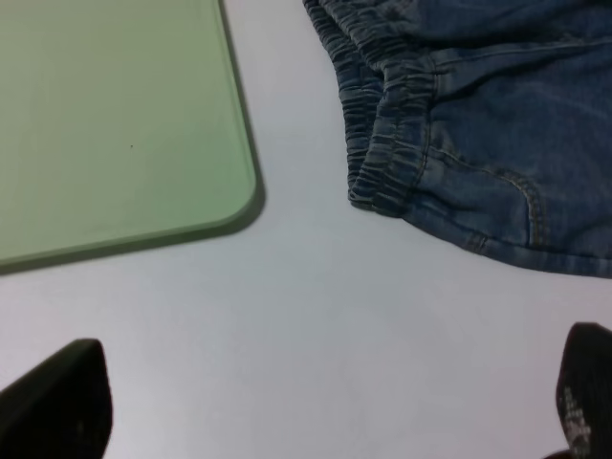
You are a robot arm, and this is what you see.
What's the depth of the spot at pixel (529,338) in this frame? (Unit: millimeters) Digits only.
361
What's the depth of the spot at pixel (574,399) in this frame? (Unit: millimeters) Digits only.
100
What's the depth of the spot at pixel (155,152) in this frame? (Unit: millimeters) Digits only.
421
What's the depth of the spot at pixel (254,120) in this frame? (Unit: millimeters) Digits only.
447
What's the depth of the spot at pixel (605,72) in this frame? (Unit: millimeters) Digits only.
465
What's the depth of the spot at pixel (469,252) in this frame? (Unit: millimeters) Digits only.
392
